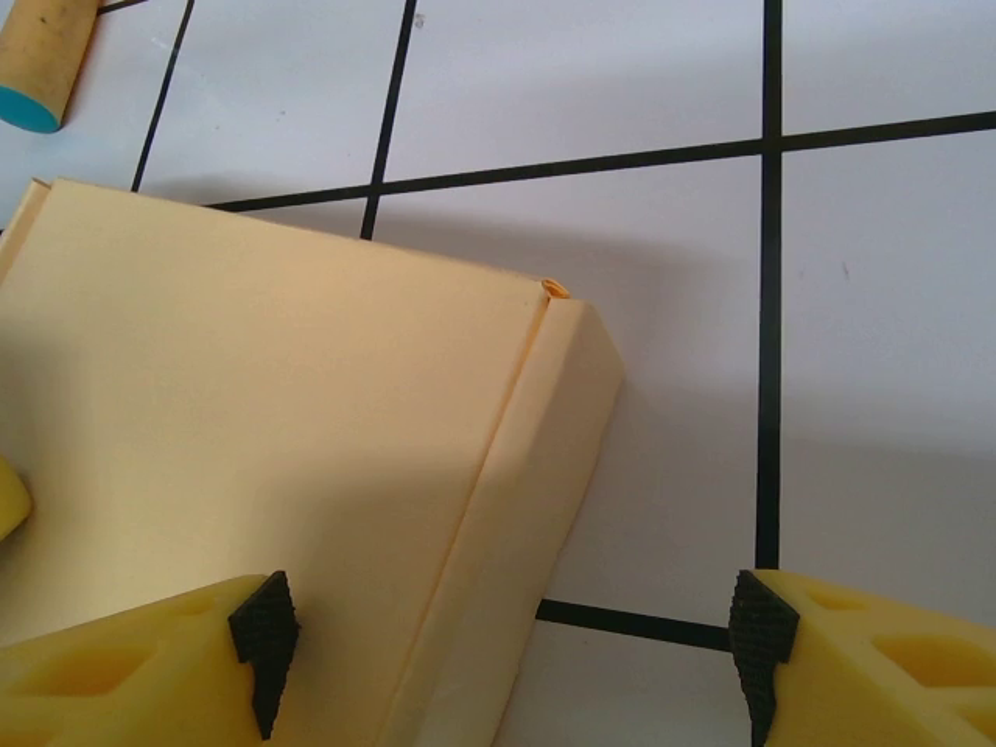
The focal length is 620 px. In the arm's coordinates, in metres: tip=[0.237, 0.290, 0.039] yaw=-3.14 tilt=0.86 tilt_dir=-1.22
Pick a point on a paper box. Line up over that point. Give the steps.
Paper box: at (266, 422)
Where the gripper would land: (569, 602)
Gap right in the image ≈ -0.043 m
Gap up in the image ≈ 0.031 m
Image right, in the arm's axes = (cos(yaw), sin(yaw)) = (cos(-3.14), sin(-3.14)) = (-1.000, -0.002)
Image up, in the arm's axes = (-sin(yaw), cos(yaw)) = (0.002, -1.000)
Move = gap right × image right + gap up × image up = -0.043 × (-1.000, -0.002) + 0.031 × (0.002, -1.000) = (0.043, -0.031) m
New position = tip + move = (0.237, 0.290) + (0.043, -0.031) = (0.280, 0.259) m
Length of the move = √(0.043² + (-0.031)²) = 0.053 m
Already lined up (within 0.02 m)? 0.053 ≥ 0.02, so no
